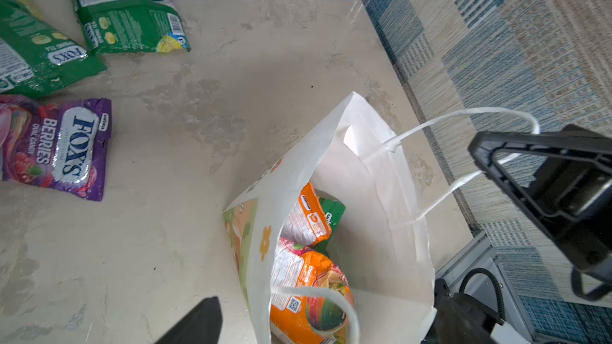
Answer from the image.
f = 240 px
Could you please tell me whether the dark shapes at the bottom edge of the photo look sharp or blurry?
The dark shapes at the bottom edge look blurry.

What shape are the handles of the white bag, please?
Curved loops

Tell me if the tool tip is pointed at the green packet located at (333, 212) with no more than 5 cm of miss. (yes/no)
No.

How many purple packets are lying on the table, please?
One purple packet

How far forward until the jaws are level with the green packet located at (333, 212)? Reply in plain English.
The along-axis distance from the fingertips to the green packet located at (333, 212) works out to 20.6 cm.

